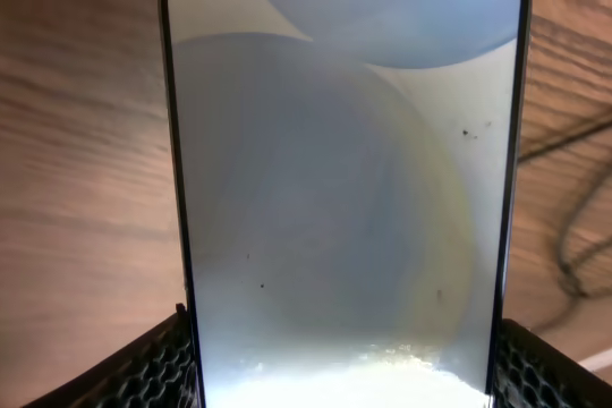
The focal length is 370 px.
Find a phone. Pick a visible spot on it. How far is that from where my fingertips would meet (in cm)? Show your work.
Where the fingertips would meet: at (346, 335), depth ≈ 9.5 cm
Phone: at (345, 98), depth ≈ 7.5 cm
Ahead = object depth - fingertip depth = 7.5 - 9.5 = -2.0 cm
Right of the fingertips ≈ 0.0 cm
Down from the fingertips ≈ -5.5 cm
Straight-line distance = √(ahead² + right² + down²) = √((-2.0)² + 0.0² + (-5.5)²) = 5.9 cm
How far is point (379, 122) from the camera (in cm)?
7.6
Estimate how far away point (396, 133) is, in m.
0.076
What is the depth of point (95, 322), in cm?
23.6
